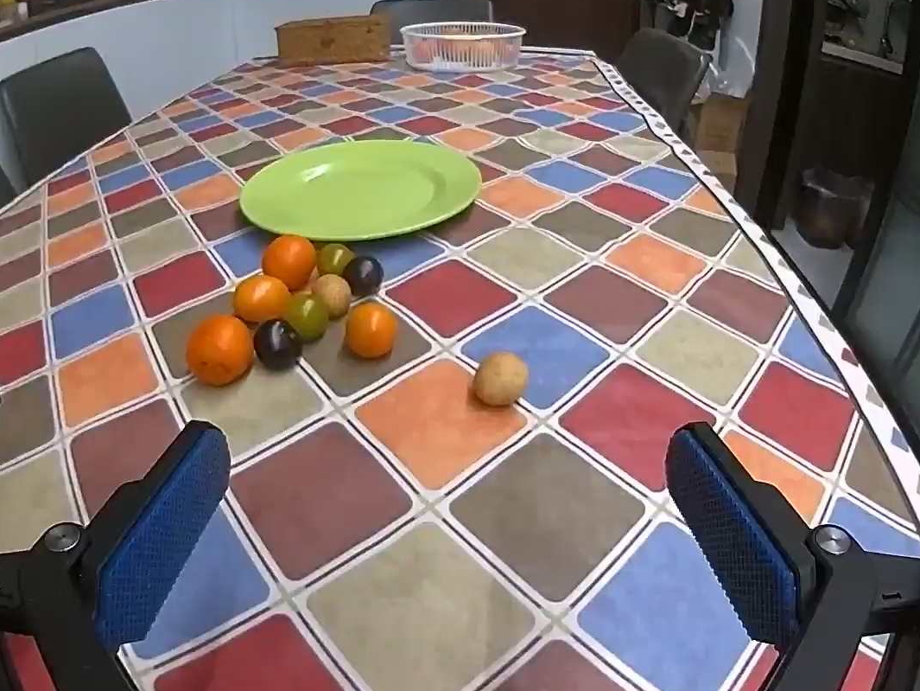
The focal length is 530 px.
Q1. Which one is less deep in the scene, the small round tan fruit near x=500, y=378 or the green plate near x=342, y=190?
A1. small round tan fruit

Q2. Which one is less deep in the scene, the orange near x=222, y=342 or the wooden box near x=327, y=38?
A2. orange

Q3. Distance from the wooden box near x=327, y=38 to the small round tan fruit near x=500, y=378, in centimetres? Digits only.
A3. 103.1

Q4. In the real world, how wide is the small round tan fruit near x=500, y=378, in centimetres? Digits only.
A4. 2.7

